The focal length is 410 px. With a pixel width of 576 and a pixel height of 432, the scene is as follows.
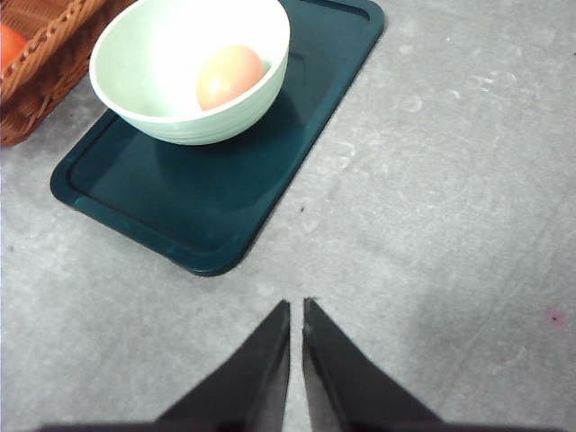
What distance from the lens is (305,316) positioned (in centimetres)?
11.2

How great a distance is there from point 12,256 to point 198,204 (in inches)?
5.28

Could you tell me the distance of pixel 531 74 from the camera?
302 mm

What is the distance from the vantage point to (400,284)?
9.57 inches

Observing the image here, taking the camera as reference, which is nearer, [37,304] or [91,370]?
[91,370]

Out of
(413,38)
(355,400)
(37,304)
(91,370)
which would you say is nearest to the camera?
(355,400)

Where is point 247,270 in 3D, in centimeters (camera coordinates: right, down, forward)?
(-3.0, 3.5, 25.8)

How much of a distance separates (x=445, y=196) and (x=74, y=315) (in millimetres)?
248

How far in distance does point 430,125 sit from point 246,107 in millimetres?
134

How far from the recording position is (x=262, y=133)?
0.991ft

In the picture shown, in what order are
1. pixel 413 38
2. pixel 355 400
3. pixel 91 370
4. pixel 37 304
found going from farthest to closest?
pixel 413 38 > pixel 37 304 > pixel 91 370 > pixel 355 400

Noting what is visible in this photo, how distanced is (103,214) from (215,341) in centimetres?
12.1

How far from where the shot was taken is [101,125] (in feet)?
1.055

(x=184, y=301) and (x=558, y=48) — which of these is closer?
(x=184, y=301)

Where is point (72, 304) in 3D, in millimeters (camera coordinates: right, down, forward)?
(-143, 57, 261)

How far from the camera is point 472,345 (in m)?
0.224

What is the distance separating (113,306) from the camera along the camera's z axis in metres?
0.258

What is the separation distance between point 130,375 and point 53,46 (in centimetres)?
22.9

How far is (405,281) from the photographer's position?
244mm

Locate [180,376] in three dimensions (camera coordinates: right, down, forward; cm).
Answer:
(-6.6, 9.3, 23.4)

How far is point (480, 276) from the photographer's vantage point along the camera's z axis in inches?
9.45

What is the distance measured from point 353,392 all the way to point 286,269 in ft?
0.595

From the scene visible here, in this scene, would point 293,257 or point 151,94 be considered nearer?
point 293,257
